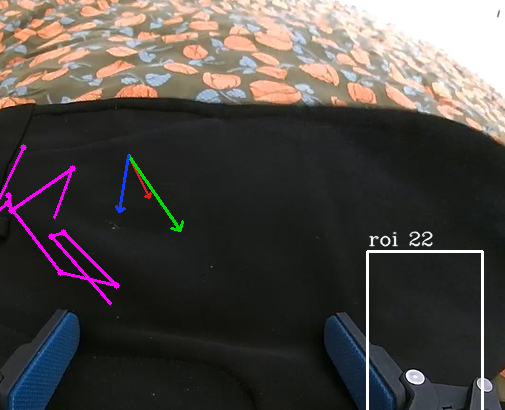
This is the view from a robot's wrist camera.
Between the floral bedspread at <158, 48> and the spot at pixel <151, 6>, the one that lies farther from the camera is the spot at pixel <151, 6>.
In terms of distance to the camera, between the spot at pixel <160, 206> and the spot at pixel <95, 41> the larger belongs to the spot at pixel <95, 41>.
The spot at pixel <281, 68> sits 27.6 cm from the camera.
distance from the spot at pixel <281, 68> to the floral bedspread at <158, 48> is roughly 13.1 cm
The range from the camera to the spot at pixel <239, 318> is 10.0 cm.
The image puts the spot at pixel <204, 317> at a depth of 9.8 cm.
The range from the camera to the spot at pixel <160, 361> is 8.5 cm.
